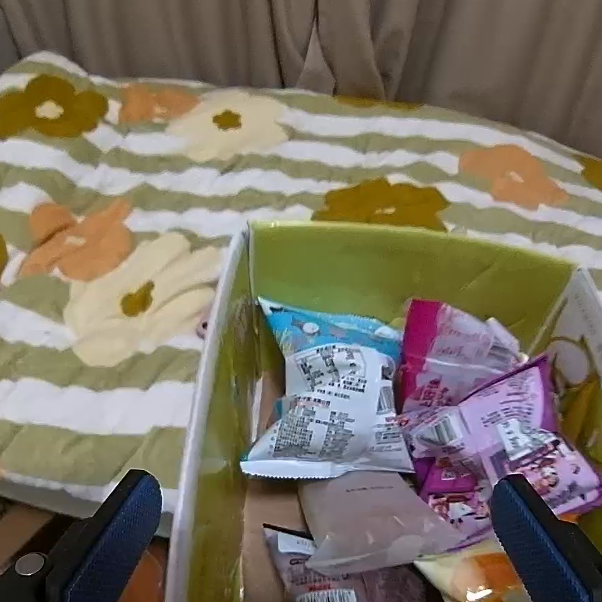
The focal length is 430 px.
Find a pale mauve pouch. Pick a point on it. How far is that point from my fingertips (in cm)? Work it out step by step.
Where the fingertips would meet: at (325, 471), depth ≈ 13.1 cm
Pale mauve pouch: at (370, 525), depth ≈ 21.1 cm
Forward = object depth - fingertip depth = 21.1 - 13.1 = 8.0 cm
Right of the fingertips ≈ 2.3 cm
Down from the fingertips ≈ 5.2 cm
Distance = √(forward² + right² + down²) = √(8.0² + 2.3² + 5.2²) = 9.8 cm
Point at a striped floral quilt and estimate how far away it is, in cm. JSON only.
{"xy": [189, 164], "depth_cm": 78.4}
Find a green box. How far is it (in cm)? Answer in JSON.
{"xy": [398, 261], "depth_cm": 28.6}
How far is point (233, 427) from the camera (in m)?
0.244
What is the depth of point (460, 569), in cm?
20.9
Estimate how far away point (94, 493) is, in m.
0.449
